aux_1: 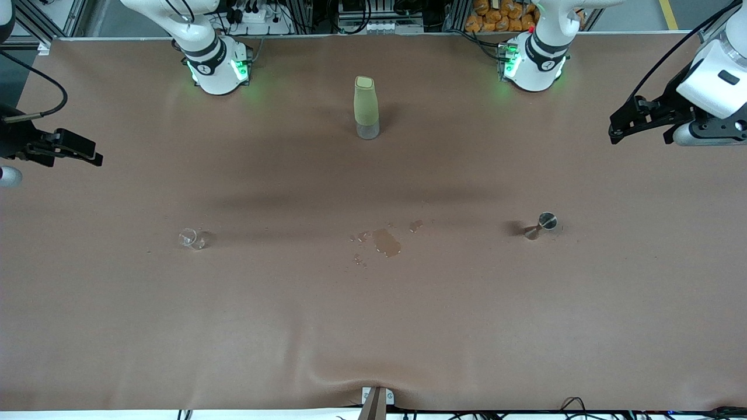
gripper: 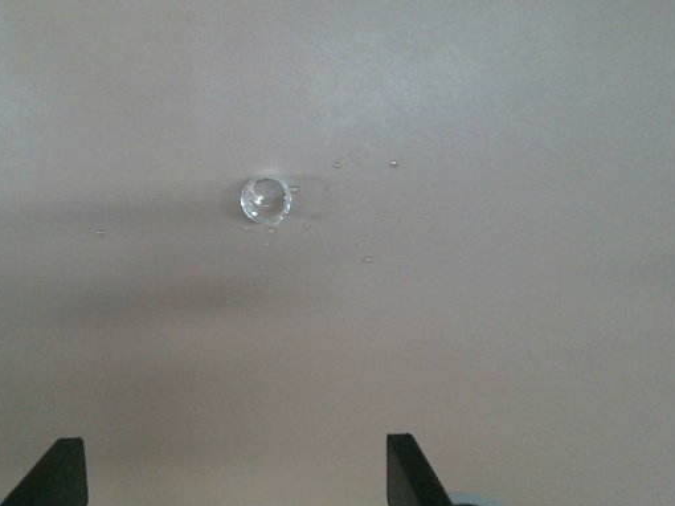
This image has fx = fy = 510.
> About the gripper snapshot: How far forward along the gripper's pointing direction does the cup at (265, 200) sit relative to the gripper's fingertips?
43.2 cm
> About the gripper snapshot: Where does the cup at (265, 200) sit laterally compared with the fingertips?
0.8 cm to the right
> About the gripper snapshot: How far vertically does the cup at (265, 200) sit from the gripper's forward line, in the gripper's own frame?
7.4 cm up
